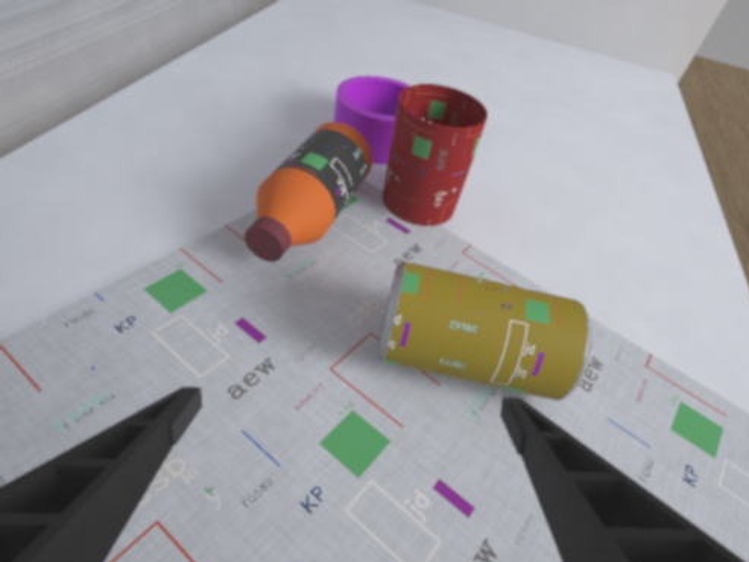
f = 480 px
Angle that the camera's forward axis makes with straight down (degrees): 45
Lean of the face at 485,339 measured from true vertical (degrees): 41
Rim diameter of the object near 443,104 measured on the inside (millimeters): 70
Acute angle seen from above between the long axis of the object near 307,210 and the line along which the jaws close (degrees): 71
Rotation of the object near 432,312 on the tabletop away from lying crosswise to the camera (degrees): 10
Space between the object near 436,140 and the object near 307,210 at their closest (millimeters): 13
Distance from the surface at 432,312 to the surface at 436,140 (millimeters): 155
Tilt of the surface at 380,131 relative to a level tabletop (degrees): 90
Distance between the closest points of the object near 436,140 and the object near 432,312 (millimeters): 102
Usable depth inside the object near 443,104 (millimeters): 88
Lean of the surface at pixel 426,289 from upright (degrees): 79
